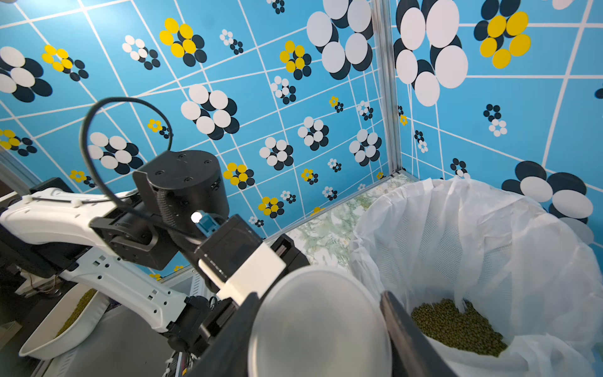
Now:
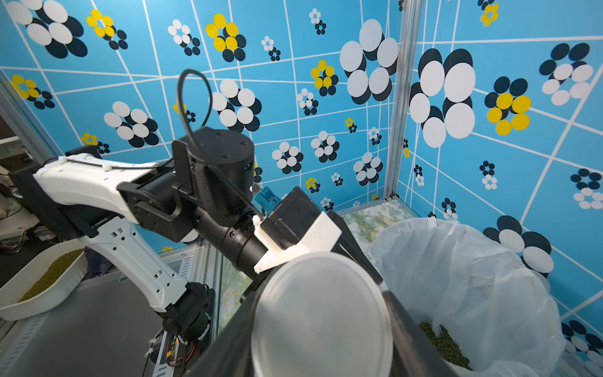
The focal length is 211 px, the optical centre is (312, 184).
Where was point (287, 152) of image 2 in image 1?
[275, 147]
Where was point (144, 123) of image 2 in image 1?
[125, 149]
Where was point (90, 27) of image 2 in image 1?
[48, 64]
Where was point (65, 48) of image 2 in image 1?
[31, 91]
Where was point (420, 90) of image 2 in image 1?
[403, 47]
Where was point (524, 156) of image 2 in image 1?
[532, 86]
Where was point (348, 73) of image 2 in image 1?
[320, 49]
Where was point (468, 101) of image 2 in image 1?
[456, 41]
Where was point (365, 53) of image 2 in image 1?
[334, 21]
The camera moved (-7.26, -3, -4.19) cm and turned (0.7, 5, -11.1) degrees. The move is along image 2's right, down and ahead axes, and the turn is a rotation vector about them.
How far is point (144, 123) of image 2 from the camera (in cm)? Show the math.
Same point in image 1: (125, 149)
Lens distortion: small
With the camera's turn undone = (125, 149) rotated by (-0.7, -5, 11.1) degrees = (101, 109)
Disparity in x = 101 − 144 = -43 px
Pixels from centre = 101 − 312 = -211 px
Depth = (focal length × move right − pixels from centre × move ahead) / disparity = (211 × (-7.26) − (-211) × (-4.19)) / (-43) = (-1531.86 − 884.09) / (-43) = -2415.95 / (-43) = 56.2 cm
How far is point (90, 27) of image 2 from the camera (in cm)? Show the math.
Same point in image 1: (48, 64)
Lens distortion: small, but non-square pixels can throw off triangulation
Depth by eye ≈ 44.4 cm
